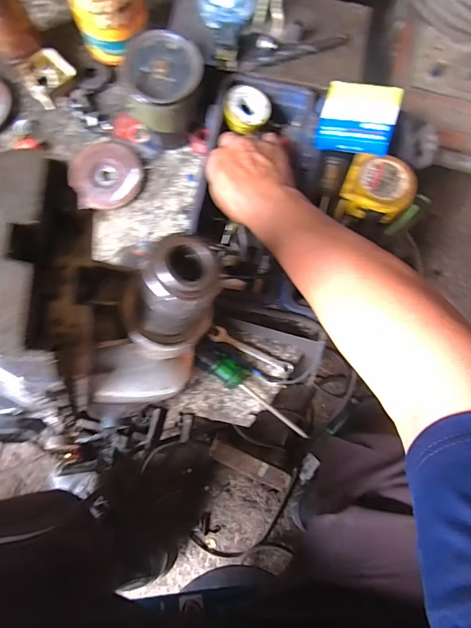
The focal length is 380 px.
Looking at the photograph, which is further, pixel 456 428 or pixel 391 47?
pixel 391 47

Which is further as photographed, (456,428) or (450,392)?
(450,392)

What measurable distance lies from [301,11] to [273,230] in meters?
0.31

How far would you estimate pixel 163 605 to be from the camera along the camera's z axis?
52.4 centimetres

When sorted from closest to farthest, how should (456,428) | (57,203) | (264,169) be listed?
(57,203), (456,428), (264,169)

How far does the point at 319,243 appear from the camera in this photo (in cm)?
33.1

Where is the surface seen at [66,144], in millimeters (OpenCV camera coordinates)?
(-228, -228, 508)

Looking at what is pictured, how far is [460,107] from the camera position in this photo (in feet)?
1.80

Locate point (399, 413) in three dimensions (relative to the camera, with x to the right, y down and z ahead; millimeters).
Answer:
(126, 76, 290)

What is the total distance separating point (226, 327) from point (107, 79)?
14.85 inches

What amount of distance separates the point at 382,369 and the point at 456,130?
1.517 feet

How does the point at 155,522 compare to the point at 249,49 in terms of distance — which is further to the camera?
the point at 155,522

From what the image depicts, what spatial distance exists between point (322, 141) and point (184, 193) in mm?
189

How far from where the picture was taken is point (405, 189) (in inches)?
16.29

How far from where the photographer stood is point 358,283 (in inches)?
11.65

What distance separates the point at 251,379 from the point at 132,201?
283mm

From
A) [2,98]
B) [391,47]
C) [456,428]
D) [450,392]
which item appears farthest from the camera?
[391,47]

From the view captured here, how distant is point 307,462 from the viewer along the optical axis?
0.75 m

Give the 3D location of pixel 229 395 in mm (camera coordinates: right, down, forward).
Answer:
(-8, 103, 476)

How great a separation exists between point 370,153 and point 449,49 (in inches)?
10.32

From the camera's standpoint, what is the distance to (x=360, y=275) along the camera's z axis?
30.0 centimetres

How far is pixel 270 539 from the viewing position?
2.398ft

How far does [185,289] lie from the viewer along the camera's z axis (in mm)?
172
